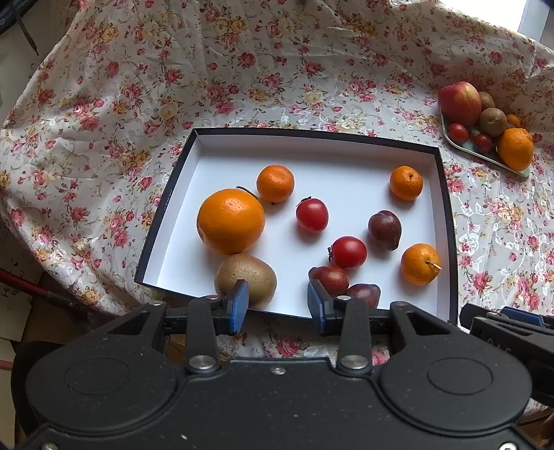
<question>Distance from the surface at (x=202, y=41) to the surface at (x=248, y=92)?</question>
<answer>11.6 centimeters.</answer>
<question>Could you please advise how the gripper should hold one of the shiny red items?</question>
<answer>Gently, to avoid bruising it</answer>
<question>Measured from the camera, is the surface at (x=321, y=302) farther than the box at (x=312, y=137)?</question>
<answer>No.</answer>
<question>Camera distance of the surface at (x=248, y=92)?</question>
<answer>37.3 centimeters.</answer>
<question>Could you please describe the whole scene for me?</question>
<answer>A shallow white container with a black rim holds several round pieces of produce in orange, red, brown and dark purple. A smaller dish with more produce sits at the upper right, on the same flowery fabric. Black gripper jaws reach in from the bottom of the view.</answer>
<question>What distance separates the box at (x=312, y=137) from the surface at (x=74, y=332)?</question>
<answer>83.0 centimeters.</answer>
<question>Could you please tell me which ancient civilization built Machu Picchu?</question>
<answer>The Inca</answer>
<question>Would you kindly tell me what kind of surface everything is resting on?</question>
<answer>Everything rests on a cloth with a floral print.</answer>
